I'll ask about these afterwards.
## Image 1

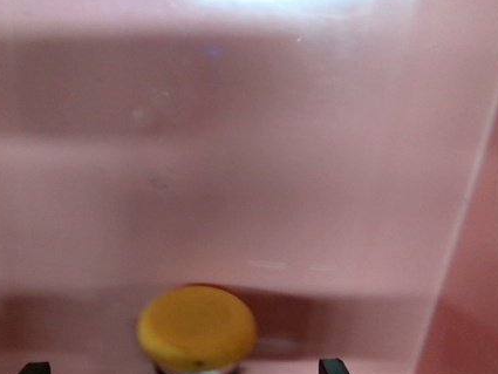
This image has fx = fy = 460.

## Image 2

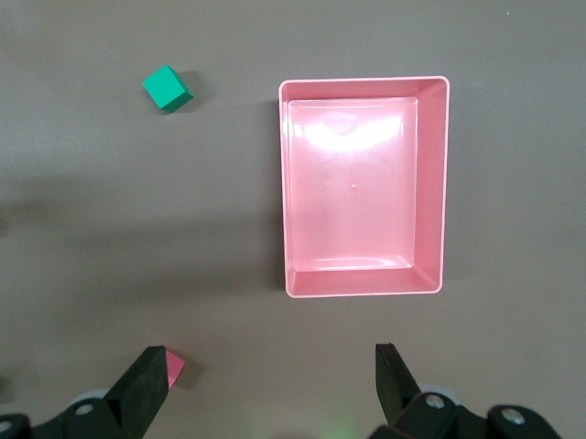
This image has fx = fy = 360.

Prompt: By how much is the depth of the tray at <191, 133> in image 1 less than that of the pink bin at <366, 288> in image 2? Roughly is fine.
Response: 17 inches

